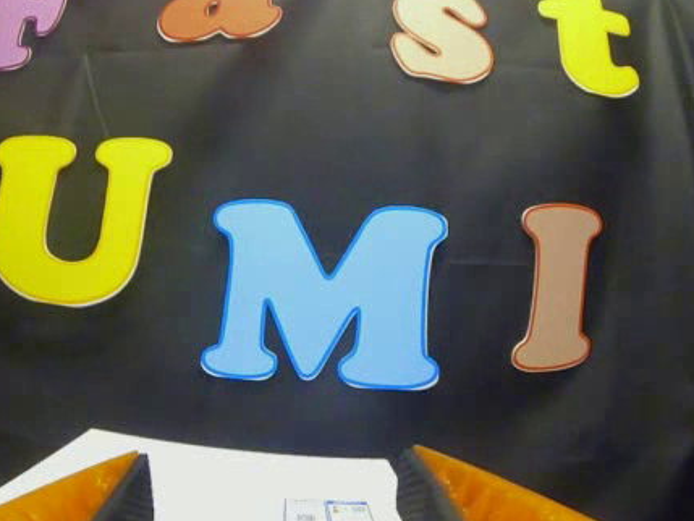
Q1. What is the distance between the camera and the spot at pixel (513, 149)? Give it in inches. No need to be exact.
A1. 31 inches

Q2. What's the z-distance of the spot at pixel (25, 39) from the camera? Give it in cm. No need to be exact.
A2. 78 centimeters

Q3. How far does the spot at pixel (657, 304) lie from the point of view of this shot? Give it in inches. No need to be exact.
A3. 31 inches

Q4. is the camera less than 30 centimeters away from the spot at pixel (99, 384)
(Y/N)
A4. N

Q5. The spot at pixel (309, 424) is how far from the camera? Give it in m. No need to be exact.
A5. 0.72 meters

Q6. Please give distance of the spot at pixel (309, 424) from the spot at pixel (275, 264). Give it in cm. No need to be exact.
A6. 27 centimeters

